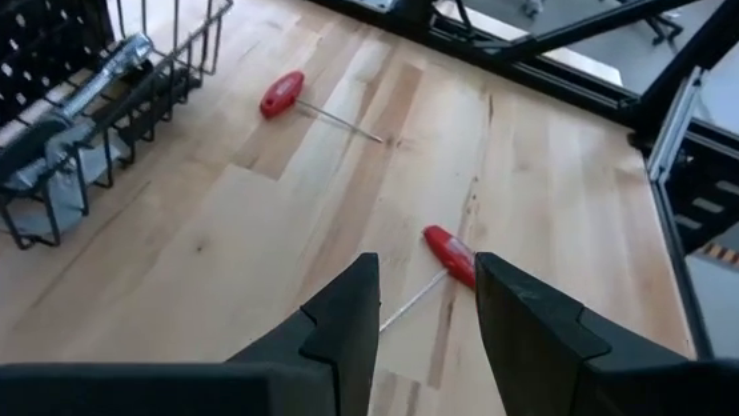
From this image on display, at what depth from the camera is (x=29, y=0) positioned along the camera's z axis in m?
0.312

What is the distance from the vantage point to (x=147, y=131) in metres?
0.362

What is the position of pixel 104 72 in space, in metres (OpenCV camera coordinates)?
(-0.218, -0.112, 0.363)

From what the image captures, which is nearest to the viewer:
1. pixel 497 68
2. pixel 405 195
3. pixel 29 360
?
pixel 29 360

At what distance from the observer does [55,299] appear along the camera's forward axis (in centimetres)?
28.3

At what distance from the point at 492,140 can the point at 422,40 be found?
19.9cm

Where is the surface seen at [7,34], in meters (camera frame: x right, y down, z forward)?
(-0.247, -0.119, 0.305)

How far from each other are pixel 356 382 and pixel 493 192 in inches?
15.64

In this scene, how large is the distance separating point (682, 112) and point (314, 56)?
0.478 m

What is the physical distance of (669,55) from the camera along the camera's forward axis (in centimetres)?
311.9

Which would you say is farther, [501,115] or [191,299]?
[501,115]

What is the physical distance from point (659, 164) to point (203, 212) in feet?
1.804

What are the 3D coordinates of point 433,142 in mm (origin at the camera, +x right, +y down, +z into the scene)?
(71, -73, 475)

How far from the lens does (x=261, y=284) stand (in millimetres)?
322

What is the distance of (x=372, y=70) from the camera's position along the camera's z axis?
53.4 cm

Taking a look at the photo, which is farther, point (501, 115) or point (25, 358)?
point (501, 115)

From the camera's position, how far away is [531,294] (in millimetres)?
80

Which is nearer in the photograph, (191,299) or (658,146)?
(191,299)

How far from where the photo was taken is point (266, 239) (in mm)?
347

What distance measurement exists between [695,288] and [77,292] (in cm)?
54.6

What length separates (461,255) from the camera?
1.194ft

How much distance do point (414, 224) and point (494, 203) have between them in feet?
0.326

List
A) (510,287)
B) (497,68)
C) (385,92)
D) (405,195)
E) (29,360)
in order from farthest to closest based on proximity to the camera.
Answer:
(497,68) → (385,92) → (405,195) → (29,360) → (510,287)
